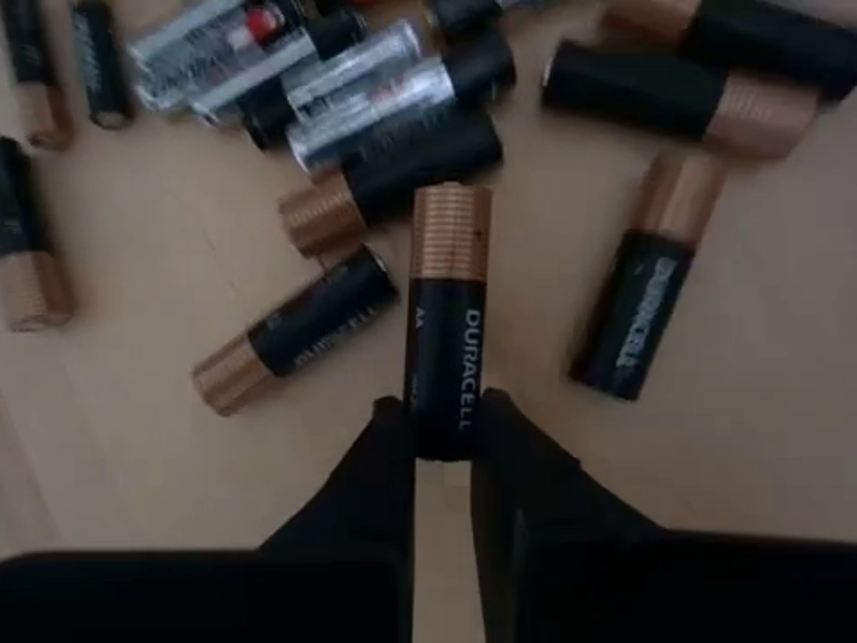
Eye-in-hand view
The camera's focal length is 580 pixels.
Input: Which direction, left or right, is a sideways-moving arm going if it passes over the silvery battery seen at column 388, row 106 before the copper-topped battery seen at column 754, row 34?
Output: right
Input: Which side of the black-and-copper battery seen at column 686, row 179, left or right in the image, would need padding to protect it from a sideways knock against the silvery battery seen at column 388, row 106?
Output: left
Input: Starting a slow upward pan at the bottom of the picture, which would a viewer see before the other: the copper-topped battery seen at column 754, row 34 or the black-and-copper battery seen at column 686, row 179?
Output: the black-and-copper battery
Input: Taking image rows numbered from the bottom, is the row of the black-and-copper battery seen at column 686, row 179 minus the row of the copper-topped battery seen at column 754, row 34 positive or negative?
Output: negative
